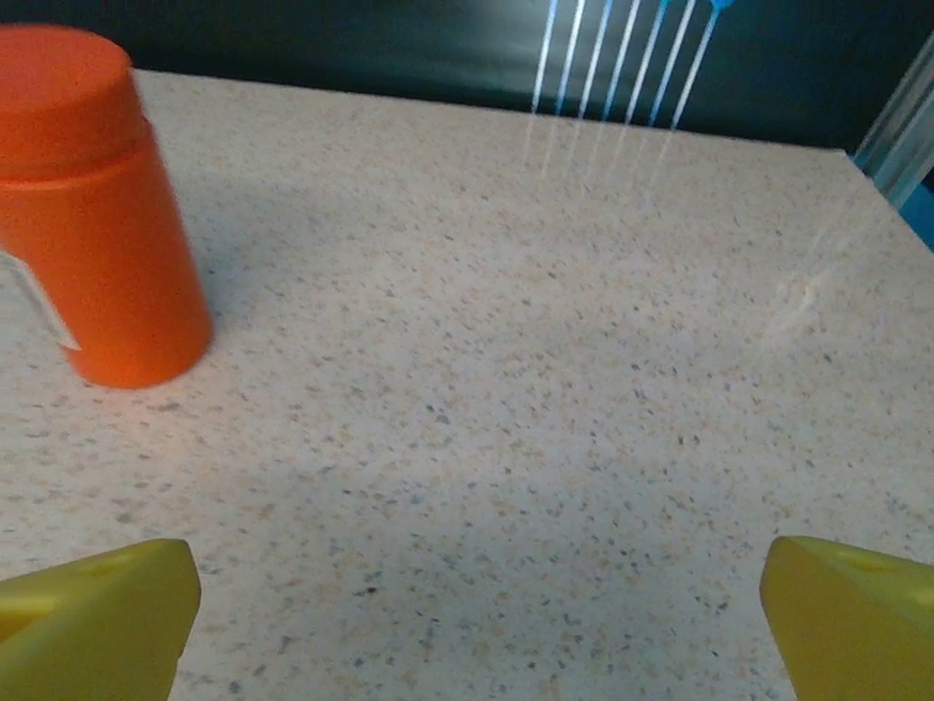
If the robot turns its camera a little to the right, does the cap at x=69, y=101 move toward the middle of the view?

no

Printing this photo line by line beginning at the top, would the cap at x=69, y=101 start printing later than the orange bottle at x=92, y=234?

no

Looking at this photo's reflection in a mirror, which side of the picture is the cap at x=69, y=101 on, right or left?

right

A caption banner slides in from one edge of the photo. From which edge, bottom or top, must it come to cover the cap at x=69, y=101 before the orange bottle at x=92, y=234?

top

